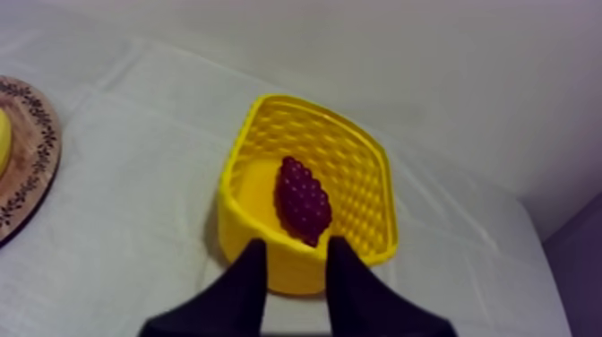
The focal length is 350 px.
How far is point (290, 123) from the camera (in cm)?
41.7
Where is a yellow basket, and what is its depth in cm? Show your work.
Pixel: (235, 161)
Edges: (224, 164), (398, 246)
Apparent size = √((398 − 224)² + (246 − 164)²) = 192 px
Actual size ≈ 17.1 cm
Depth = focal length × actual size ÷ apparent size = 350 × 17.1 ÷ 192 = 31.2 cm
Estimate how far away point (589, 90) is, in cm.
56.1
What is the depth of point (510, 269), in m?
0.531
